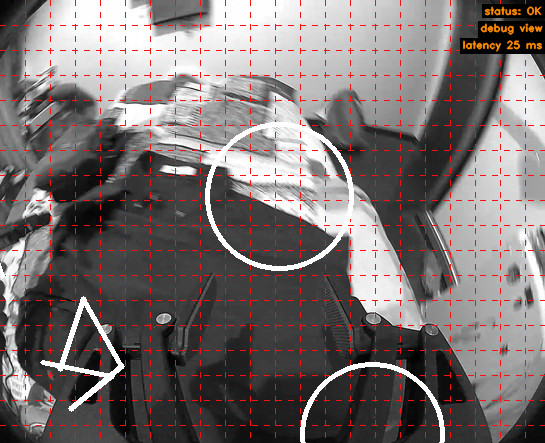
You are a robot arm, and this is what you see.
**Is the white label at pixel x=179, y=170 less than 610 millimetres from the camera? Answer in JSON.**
{"answer": true}

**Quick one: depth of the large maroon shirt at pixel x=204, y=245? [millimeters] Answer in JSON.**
{"answer_mm": 276}

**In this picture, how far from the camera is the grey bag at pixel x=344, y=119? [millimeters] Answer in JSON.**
{"answer_mm": 1256}

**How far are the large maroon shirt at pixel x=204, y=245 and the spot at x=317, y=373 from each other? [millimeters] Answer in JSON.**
{"answer_mm": 210}

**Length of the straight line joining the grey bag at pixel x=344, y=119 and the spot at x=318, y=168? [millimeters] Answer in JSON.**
{"answer_mm": 1036}

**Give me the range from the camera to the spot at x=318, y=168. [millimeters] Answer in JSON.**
{"answer_mm": 510}

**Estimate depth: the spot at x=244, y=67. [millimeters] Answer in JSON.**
{"answer_mm": 1156}

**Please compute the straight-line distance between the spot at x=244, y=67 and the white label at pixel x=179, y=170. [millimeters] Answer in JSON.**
{"answer_mm": 1284}

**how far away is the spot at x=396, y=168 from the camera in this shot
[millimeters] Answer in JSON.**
{"answer_mm": 1291}

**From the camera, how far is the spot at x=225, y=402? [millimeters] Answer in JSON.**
{"answer_mm": 136}

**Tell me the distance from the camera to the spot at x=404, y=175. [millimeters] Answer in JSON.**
{"answer_mm": 1252}

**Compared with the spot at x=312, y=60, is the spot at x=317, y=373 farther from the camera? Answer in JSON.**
{"answer": false}

